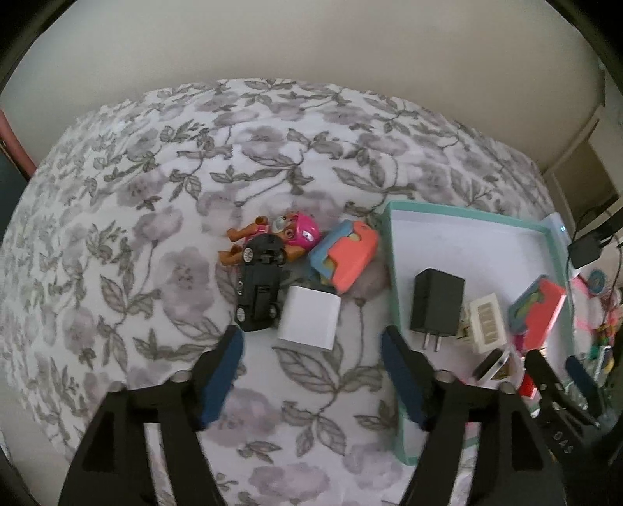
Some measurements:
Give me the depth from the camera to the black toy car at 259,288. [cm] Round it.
17 cm
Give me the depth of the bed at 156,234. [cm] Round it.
22 cm
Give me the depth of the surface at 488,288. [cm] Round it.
21 cm
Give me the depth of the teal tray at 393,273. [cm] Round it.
18 cm
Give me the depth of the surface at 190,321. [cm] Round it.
19 cm
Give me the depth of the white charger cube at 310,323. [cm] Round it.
17 cm
